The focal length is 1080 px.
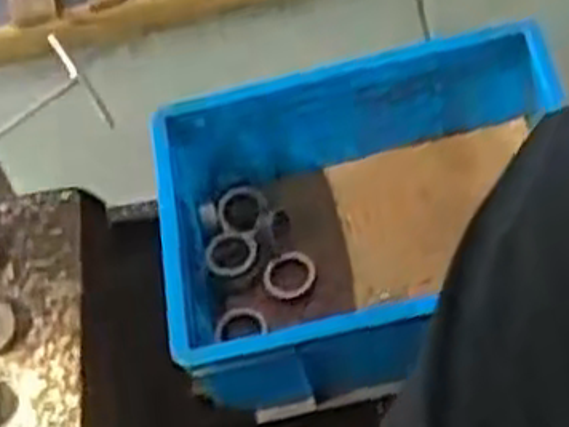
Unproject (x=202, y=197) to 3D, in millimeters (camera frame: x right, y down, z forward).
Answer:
(-70, -13, 932)

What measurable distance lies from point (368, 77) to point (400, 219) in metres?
0.121

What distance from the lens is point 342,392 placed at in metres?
0.847

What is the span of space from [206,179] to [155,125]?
0.210 feet

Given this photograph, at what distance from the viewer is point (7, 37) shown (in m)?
2.207

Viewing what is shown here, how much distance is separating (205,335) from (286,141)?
0.181 m

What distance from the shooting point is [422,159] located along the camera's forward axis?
3.045 ft

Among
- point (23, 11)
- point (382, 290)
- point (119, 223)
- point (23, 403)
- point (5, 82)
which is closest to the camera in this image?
point (23, 403)

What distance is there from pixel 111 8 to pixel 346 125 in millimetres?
1212

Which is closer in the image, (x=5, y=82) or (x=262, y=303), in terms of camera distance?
(x=262, y=303)

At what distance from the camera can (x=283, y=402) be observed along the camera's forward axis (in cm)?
84.5

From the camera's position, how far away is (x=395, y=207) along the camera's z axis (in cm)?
90.8

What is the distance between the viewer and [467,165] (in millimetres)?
906

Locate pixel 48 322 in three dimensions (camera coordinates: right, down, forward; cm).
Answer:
(-17.4, 8.1, 80.7)

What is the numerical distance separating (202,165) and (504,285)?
674mm

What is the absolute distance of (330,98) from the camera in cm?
90.2

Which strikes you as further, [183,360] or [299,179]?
[299,179]

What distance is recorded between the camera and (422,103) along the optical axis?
0.908 metres

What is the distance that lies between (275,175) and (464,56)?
0.197 m

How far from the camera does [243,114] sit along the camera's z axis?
92.0 cm

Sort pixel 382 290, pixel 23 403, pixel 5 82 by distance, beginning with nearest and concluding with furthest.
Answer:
pixel 23 403, pixel 382 290, pixel 5 82

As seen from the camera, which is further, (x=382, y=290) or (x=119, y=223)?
(x=119, y=223)

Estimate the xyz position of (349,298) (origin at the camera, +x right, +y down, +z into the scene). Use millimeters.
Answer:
(56, 73, 921)
